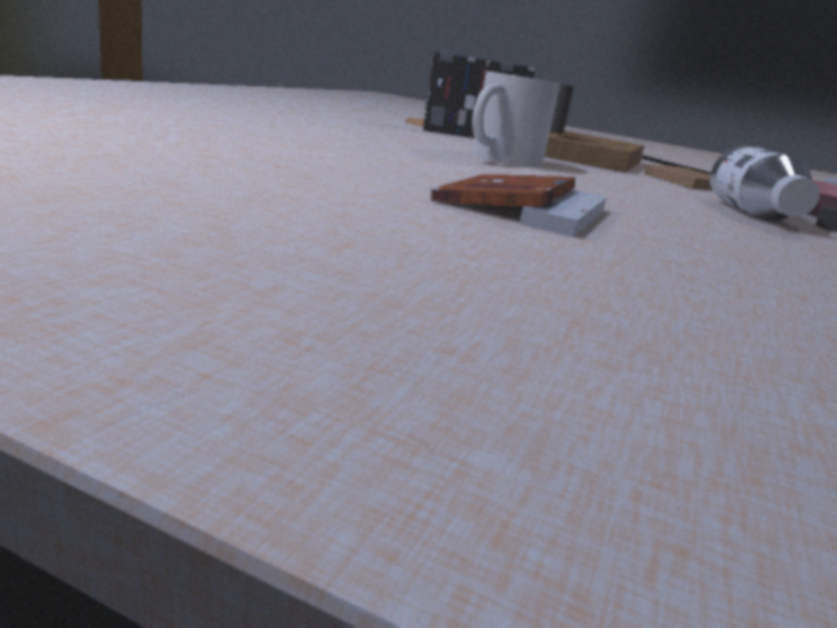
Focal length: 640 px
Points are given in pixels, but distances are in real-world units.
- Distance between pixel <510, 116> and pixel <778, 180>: 0.235 meters
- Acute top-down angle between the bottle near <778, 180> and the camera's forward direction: 1°
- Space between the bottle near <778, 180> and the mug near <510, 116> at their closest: 0.154 meters
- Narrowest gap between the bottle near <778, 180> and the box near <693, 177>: 0.055 meters
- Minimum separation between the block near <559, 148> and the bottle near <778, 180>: 0.113 meters
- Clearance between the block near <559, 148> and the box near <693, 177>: 0.017 meters
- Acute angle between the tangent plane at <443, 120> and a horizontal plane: 90°
